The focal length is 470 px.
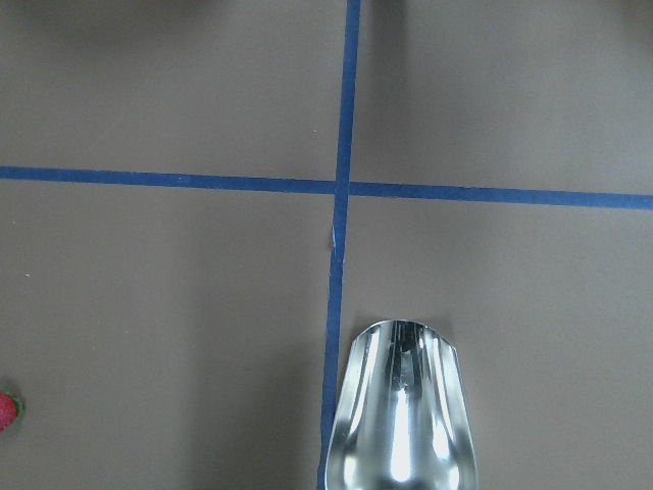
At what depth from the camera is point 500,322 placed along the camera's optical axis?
0.344m

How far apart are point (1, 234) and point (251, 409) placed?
9.57 inches

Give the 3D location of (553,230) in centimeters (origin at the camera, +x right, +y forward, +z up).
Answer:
(16.5, 34.2, 1.0)

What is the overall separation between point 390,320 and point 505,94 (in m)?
0.187

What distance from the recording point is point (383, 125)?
35.2 cm

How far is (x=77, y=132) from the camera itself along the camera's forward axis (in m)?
0.370

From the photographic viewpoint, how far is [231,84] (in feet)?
1.186

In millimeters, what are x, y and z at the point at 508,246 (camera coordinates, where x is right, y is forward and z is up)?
(133, 344, -2)

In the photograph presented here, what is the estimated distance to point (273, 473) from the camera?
355 millimetres

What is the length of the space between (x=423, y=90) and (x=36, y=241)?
1.061ft

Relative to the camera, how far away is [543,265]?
0.342 metres

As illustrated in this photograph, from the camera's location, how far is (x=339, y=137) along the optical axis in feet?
1.164

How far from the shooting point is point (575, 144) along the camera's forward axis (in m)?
0.342

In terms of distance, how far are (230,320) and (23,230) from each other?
18.1cm

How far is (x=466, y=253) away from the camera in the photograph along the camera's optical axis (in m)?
0.347

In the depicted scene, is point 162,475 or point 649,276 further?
point 162,475

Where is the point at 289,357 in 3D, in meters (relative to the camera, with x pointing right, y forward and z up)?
(-0.028, 0.356, -0.087)

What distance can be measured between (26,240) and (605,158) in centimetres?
44.6

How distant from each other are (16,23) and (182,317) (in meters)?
0.272
